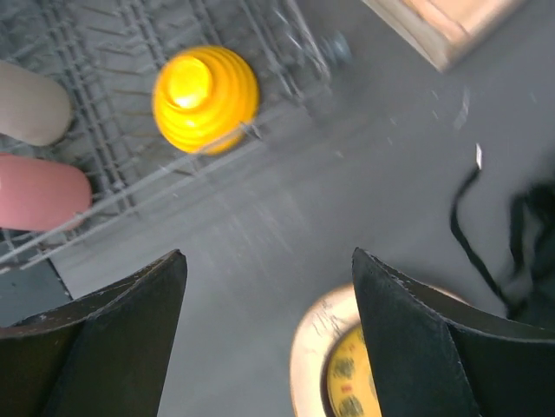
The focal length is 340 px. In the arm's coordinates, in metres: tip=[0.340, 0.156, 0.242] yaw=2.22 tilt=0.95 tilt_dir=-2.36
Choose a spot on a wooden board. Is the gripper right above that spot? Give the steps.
Wooden board: at (442, 29)
Spot straight below the gripper: (307, 243)
Gap right in the image ≈ 0.127 m
Gap up in the image ≈ 0.195 m
Image right, in the arm's axes = (cos(yaw), sin(yaw)) = (cos(2.22), sin(2.22)) = (-0.605, 0.797)
Image up, in the arm's axes = (-sin(yaw), cos(yaw)) = (-0.797, -0.605)
Move = gap right × image right + gap up × image up = 0.127 × (-0.605, 0.797) + 0.195 × (-0.797, -0.605) = (-0.232, -0.017) m
New position = tip + move = (0.340, 0.156) + (-0.232, -0.017) = (0.108, 0.139) m
Length of the move = √((-0.232)² + (-0.017)²) = 0.233 m
Lined up (within 0.02 m)? 0.233 ≥ 0.02, so no
